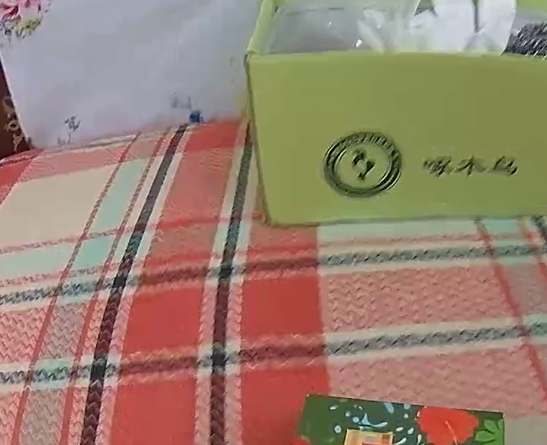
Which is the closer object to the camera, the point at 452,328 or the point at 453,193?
the point at 452,328

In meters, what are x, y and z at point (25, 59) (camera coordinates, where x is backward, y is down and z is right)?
(-0.363, -0.126, -0.185)

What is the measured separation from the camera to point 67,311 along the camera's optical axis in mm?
237

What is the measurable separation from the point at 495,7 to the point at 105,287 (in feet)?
0.92

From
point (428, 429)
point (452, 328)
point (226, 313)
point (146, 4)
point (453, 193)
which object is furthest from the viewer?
point (146, 4)

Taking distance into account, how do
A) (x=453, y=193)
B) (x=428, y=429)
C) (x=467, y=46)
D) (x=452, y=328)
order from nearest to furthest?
(x=428, y=429), (x=452, y=328), (x=453, y=193), (x=467, y=46)

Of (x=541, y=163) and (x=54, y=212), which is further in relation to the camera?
(x=54, y=212)

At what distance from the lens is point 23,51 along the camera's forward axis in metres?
0.36

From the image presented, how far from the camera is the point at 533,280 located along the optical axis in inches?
8.73

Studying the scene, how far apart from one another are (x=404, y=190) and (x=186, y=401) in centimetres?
13.7

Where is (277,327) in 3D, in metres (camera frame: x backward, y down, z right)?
(-0.215, 0.041, 0.001)

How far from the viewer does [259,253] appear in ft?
0.83

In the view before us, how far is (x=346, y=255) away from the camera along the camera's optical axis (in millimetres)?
245

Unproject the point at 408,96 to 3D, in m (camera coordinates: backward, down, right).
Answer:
(-0.223, -0.054, 0.054)

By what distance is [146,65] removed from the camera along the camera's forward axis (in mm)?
375

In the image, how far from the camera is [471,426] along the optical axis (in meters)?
0.13

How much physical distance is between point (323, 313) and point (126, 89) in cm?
25.1

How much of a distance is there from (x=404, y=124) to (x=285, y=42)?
16.1 cm

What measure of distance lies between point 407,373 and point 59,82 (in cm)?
32.5

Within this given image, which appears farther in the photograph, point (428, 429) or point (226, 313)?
point (226, 313)

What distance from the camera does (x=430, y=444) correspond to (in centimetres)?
13.1

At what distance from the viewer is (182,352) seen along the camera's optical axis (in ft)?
0.69

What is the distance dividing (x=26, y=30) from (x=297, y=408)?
326 mm
